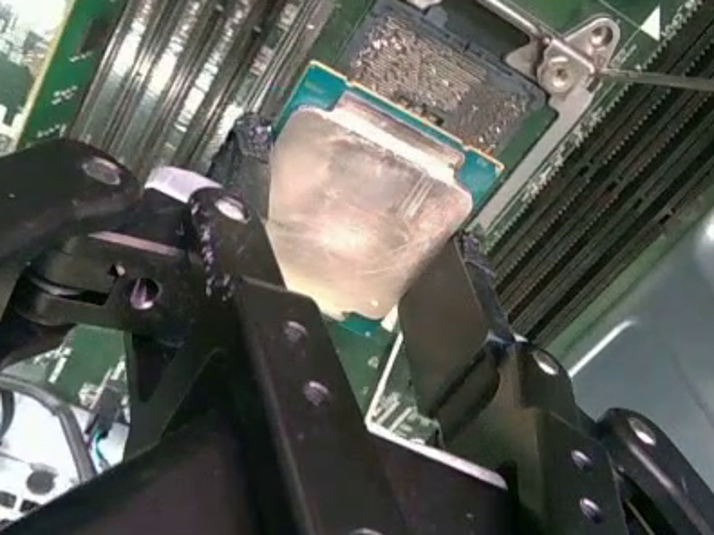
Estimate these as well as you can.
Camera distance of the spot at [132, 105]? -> 18.1 cm.
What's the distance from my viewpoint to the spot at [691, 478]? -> 11.1 cm.
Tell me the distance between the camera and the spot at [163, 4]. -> 16.7 cm.
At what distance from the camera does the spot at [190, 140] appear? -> 18.8 cm.
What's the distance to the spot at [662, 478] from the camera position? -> 10.7 cm.
